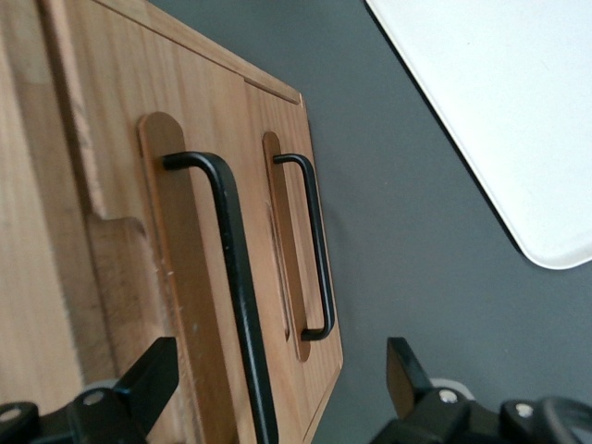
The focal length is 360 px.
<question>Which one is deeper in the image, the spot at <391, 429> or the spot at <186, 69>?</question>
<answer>The spot at <186, 69>.</answer>
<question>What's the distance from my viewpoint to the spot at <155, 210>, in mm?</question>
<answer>168 millimetres.</answer>
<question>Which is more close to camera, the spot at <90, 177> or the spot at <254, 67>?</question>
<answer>The spot at <90, 177>.</answer>
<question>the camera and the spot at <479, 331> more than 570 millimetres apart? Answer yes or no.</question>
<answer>No.</answer>
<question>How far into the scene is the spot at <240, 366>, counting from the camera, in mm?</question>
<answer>214 millimetres.</answer>
